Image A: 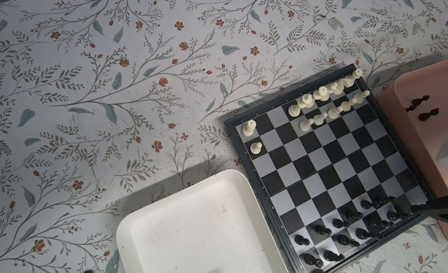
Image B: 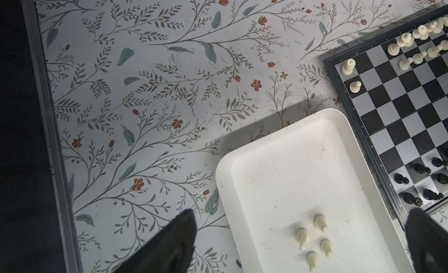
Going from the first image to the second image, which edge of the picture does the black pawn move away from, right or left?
left
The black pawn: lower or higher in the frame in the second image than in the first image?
higher
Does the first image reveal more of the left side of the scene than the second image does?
no
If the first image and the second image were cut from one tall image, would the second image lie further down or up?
down
